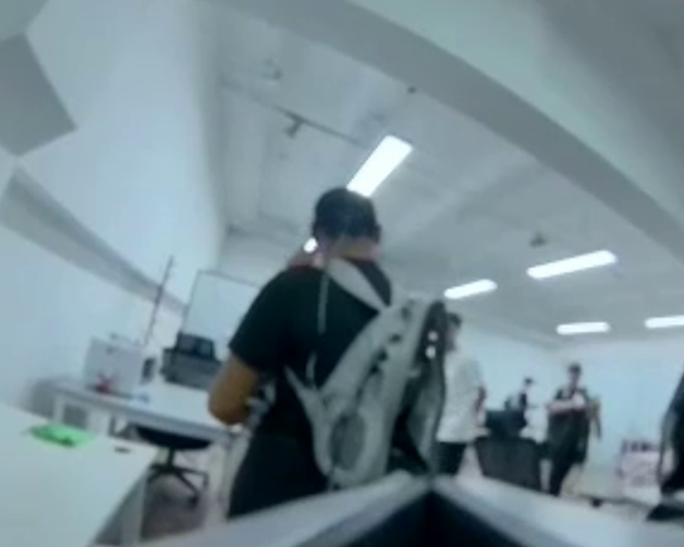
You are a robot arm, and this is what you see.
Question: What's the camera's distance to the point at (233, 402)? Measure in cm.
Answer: Roughly 71.2 cm.

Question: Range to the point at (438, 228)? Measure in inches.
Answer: I'd estimate 176.8 in.

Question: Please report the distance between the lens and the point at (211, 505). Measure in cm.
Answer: About 212.1 cm.

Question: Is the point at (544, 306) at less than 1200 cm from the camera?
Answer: Yes.

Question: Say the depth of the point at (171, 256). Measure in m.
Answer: Roughly 3.076 m.

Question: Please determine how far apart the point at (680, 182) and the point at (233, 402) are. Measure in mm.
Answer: About 2124 mm, straight-line.

